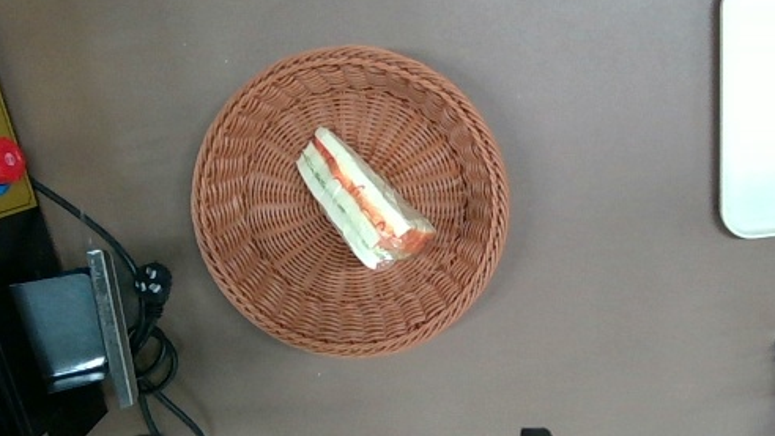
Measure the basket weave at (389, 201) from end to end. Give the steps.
Actual span ~ 29.0 cm
Edges: (192, 201), (508, 201)
Apparent span = 508 - 192 = 316 px
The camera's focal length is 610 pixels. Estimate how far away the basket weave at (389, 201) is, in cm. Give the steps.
Distance from the camera = focal length * actual span / apparent span = 610 * 29.0 / 316 = 56.0 cm
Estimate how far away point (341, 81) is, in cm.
56.8
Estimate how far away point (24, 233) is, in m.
0.578
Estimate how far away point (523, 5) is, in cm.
58.7
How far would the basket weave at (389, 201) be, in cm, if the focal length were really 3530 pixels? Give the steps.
Distance from the camera = focal length * actual span / apparent span = 3530 * 29.0 / 316 = 324.0 cm
